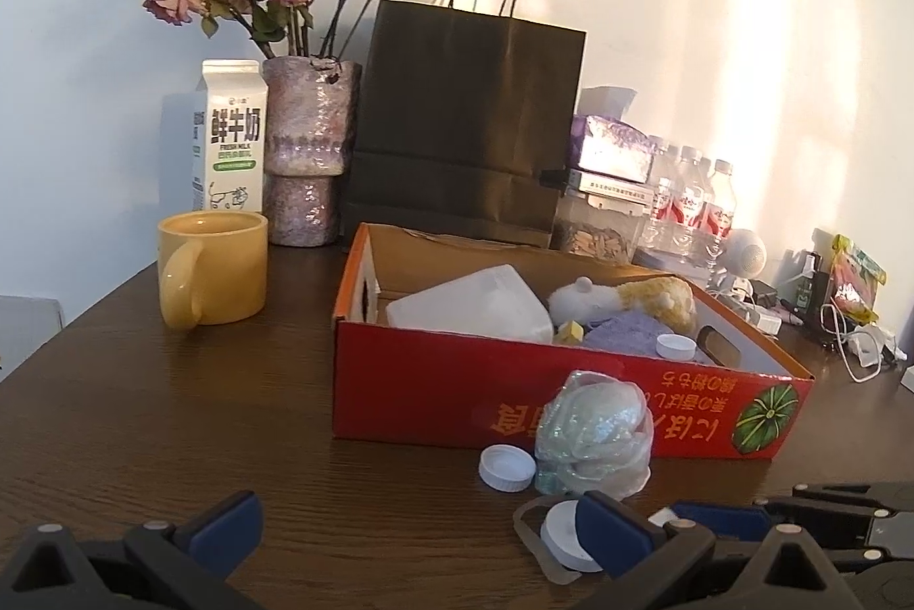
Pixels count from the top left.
### Along the image's horizontal, which way should someone push the white lid at (505,468) to move it toward the plush toy at (666,298), left or right?
right

### Sweeping the plush toy at (666,298) closer to the white lid at (505,468): fingers go on which side of the plush toy at (666,298), right or left, in the camera view?
right

